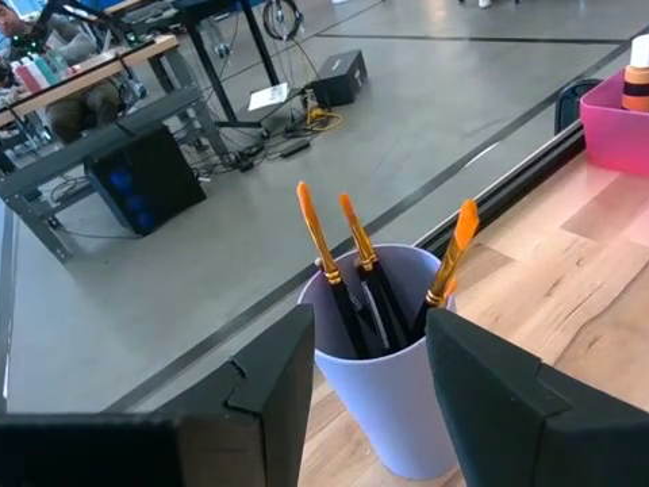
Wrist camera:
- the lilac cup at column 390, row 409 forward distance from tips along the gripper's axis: 7 centimeters
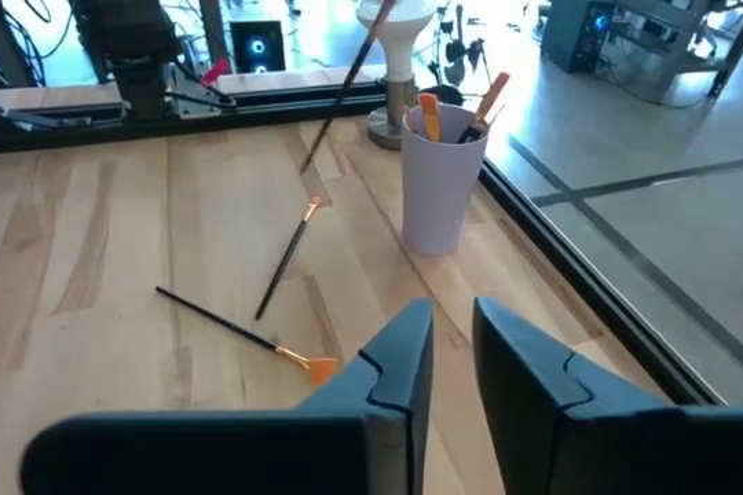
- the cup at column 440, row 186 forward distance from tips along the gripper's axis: 29 centimeters
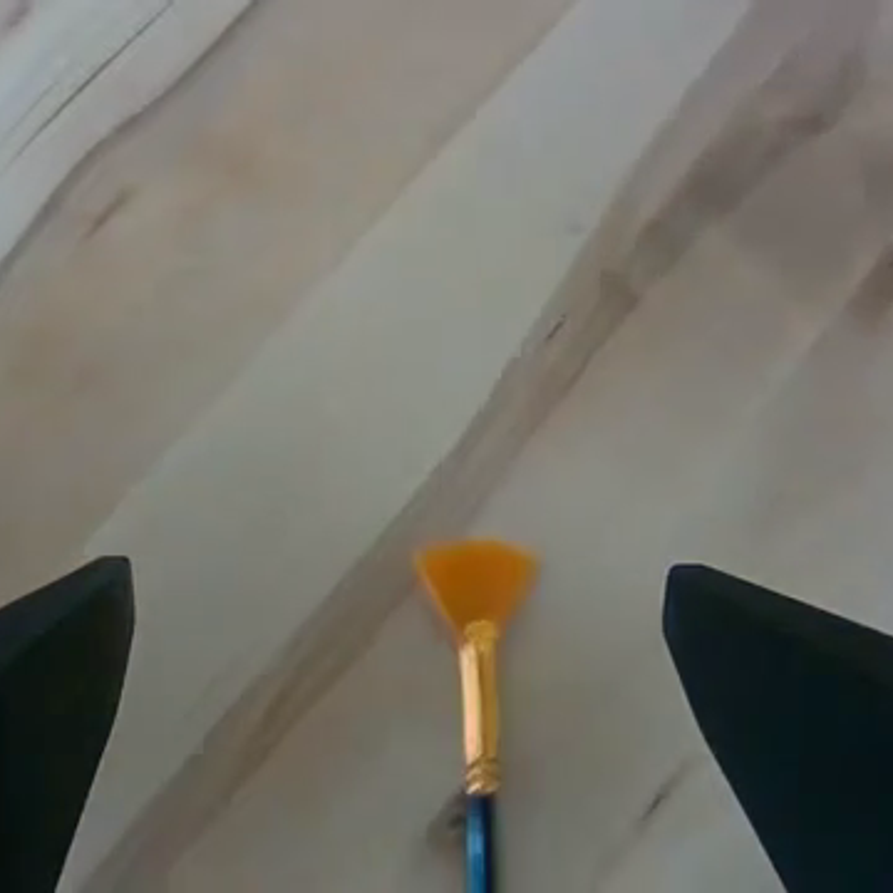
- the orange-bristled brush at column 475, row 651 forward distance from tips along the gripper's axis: 4 centimeters
